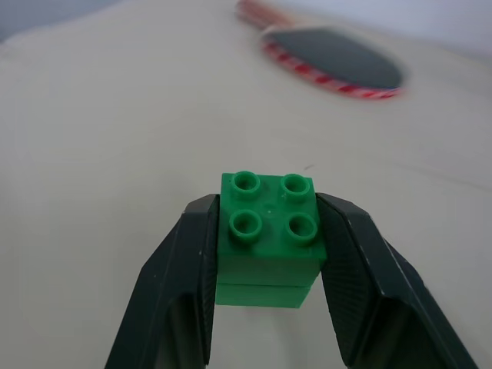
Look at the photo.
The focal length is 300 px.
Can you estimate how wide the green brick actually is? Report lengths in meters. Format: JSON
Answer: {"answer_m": 0.027}
